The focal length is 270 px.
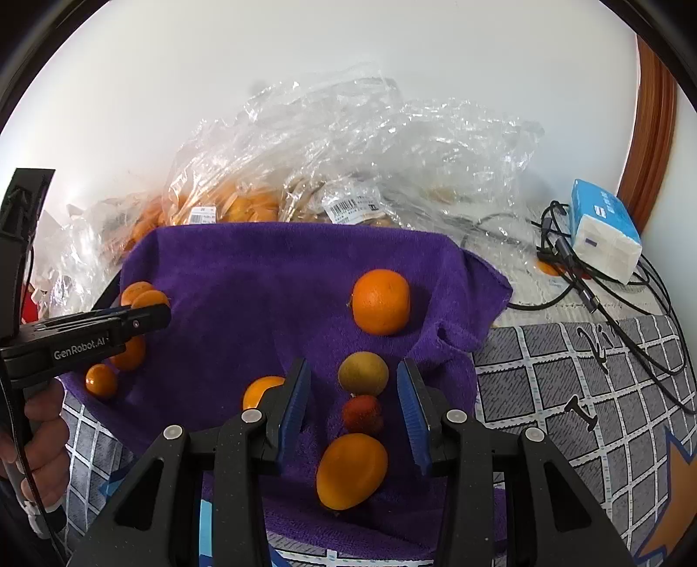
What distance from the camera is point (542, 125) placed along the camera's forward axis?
0.773 feet

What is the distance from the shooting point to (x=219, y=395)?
153mm

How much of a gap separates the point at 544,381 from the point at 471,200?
7.69 inches

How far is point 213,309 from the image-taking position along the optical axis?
20.2 cm

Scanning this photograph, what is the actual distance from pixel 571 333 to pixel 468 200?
0.556ft

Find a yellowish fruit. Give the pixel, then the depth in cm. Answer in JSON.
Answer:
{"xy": [363, 374], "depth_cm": 13.9}

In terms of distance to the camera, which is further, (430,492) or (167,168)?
(167,168)

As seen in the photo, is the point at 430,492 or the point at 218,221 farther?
the point at 218,221

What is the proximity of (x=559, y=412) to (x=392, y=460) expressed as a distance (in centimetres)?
11.2

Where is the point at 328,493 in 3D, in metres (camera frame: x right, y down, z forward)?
(-0.011, 0.088, 0.097)

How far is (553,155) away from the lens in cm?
26.0

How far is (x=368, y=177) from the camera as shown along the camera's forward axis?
238 mm

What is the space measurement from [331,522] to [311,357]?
0.103 metres

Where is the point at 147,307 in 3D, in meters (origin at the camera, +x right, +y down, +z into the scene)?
(-0.144, 0.008, 0.148)

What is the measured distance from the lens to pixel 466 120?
19.4 cm

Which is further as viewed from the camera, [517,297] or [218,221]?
[218,221]

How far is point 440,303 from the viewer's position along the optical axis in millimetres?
158

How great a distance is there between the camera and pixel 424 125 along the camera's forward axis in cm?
21.1
